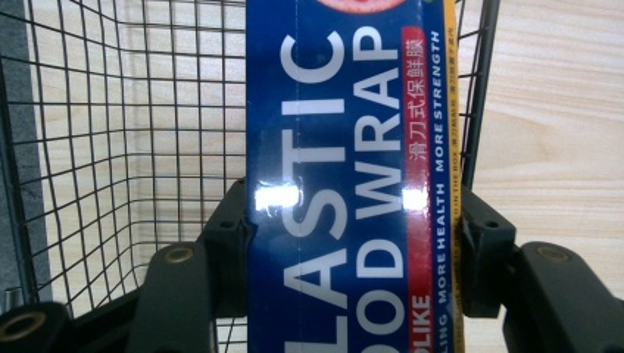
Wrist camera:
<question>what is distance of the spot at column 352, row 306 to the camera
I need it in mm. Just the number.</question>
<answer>75</answer>
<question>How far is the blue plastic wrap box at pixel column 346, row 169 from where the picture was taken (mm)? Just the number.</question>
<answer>74</answer>
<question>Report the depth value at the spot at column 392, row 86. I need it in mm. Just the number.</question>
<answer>73</answer>
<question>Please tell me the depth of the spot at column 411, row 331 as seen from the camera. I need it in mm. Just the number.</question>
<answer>74</answer>
